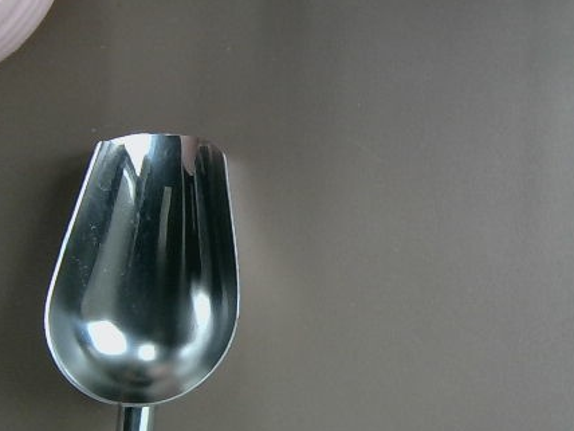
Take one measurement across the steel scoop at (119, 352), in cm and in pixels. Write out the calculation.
Real size ≈ 8.5 cm
Opposite edges: (45, 331), (205, 378)
Size in pixels = √((205 − 45)² + (378 − 331)²) = 167 px
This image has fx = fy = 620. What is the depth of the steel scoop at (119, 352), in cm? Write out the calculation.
Distance = focal length × real size / size in pixels = 620 × 8.5 / 167 = 31.6 cm
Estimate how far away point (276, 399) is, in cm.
35.8
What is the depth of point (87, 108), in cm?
35.6
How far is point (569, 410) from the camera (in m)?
0.359
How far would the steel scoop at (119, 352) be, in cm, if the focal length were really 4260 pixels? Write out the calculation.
Distance = focal length × real size / size in pixels = 4260 × 8.5 / 167 = 216.8 cm
